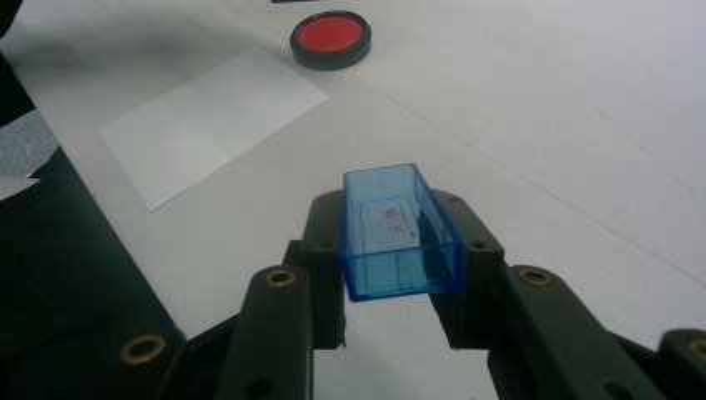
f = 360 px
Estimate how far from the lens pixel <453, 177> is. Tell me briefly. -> Roughly 0.226 metres.
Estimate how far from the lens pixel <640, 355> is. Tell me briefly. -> Roughly 0.061 metres.
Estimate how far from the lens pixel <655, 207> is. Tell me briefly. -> Roughly 0.202 metres.
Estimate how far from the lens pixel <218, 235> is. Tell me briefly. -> Roughly 0.215 metres.
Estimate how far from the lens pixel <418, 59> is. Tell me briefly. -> Roughly 0.295 metres.
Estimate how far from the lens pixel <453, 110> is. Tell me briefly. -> Roughly 0.258 metres.
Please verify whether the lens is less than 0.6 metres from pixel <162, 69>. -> Yes
